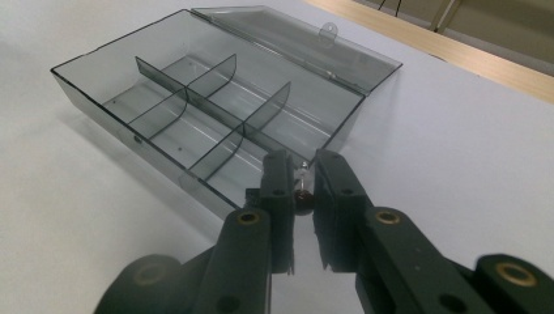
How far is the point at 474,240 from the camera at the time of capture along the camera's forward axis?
18.8cm

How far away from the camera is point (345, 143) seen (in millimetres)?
231

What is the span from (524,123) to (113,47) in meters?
0.361

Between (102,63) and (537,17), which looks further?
(537,17)

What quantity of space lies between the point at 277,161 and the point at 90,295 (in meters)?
0.135

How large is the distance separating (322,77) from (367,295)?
17.3 cm

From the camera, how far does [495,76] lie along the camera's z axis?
34.6 centimetres

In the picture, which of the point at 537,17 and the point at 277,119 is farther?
the point at 537,17

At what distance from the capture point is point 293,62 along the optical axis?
220mm

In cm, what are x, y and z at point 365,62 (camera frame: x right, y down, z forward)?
(9.4, -10.0, 30.1)

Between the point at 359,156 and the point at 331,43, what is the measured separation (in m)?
0.156

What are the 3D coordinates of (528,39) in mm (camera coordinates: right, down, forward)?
(1013, -469, 1136)

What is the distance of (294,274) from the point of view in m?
0.166

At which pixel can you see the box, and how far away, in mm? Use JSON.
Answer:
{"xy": [195, 118], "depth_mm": 227}

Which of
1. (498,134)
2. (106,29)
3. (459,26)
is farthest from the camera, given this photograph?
(459,26)

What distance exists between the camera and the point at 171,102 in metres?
0.220

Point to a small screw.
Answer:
(302, 190)

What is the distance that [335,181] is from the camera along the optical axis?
8.1 centimetres

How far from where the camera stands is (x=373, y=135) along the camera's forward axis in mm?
238
